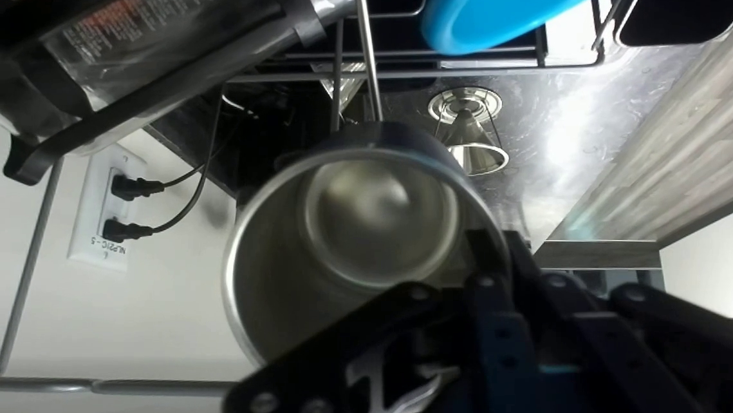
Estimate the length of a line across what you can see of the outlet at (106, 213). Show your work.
Physical size ≈ 11.8 cm
Edges: (95, 265), (122, 147)
Size in the image = √((122 - 95)² + (265 - 147)²) = 121 px
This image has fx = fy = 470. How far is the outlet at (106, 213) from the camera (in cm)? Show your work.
Distance = focal length · physical size / size in the image = 470 · 11.8 / 121 = 45.8 cm
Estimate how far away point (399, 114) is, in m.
0.67
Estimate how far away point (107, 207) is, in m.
0.45
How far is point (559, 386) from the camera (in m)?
0.09
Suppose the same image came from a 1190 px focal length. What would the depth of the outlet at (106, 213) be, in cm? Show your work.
Distance = focal length · physical size / size in the image = 1190 · 11.8 / 121 = 116.0 cm
